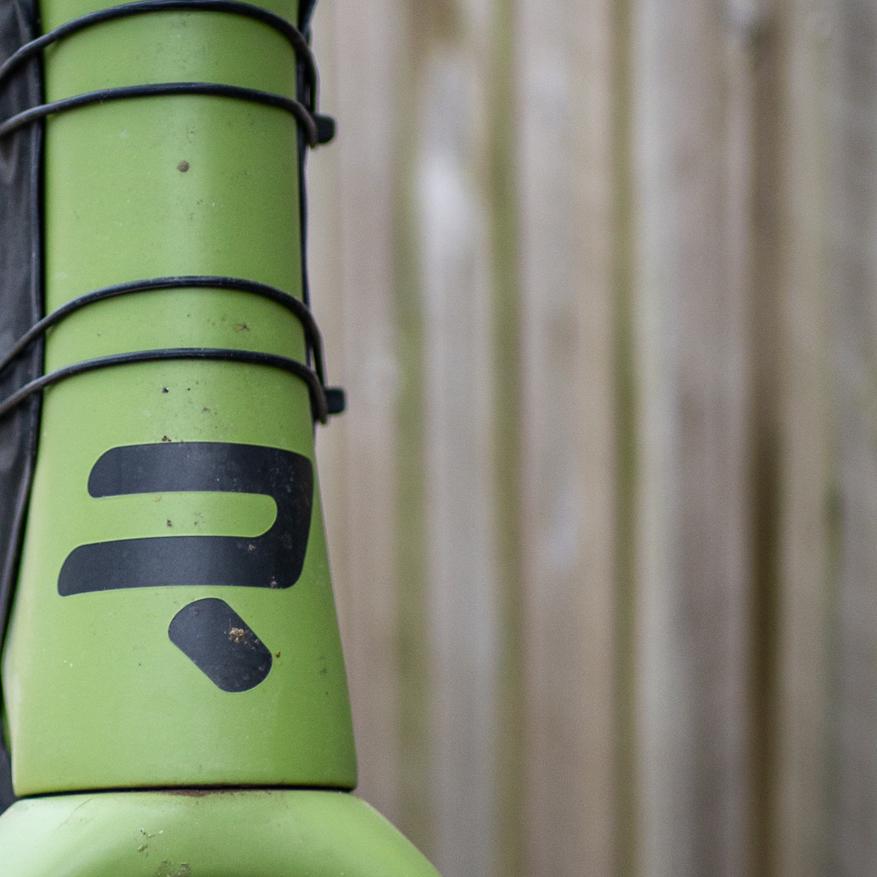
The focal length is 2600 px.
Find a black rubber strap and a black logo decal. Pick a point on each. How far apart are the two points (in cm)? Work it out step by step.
Black rubber strap: at (0, 402), depth ≈ 47.0 cm
Black logo decal: at (199, 550), depth ≈ 44.0 cm
Gap in the image plane ≈ 4.4 cm
Depth gap = 47.0 − 44.0 = 3.0 cm
Total distance = √(gap in the image plane² + depth gap²) = √(4.4² + 3.0²) = 5.3 cm
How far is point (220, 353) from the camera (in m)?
0.45
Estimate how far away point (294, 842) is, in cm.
43.2
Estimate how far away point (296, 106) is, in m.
0.46
